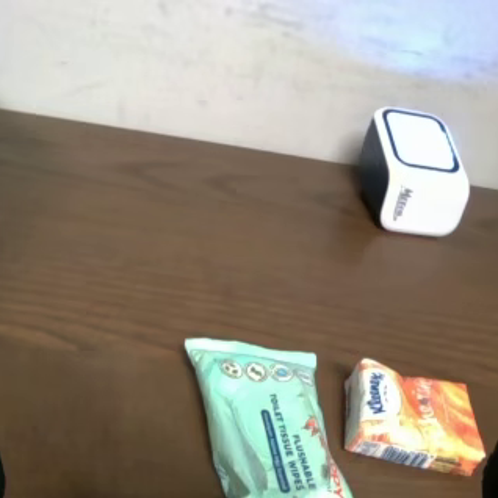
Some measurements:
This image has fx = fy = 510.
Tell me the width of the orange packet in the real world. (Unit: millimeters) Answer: 53 mm
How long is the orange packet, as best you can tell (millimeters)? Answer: 76 mm
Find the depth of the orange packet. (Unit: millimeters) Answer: 287 mm
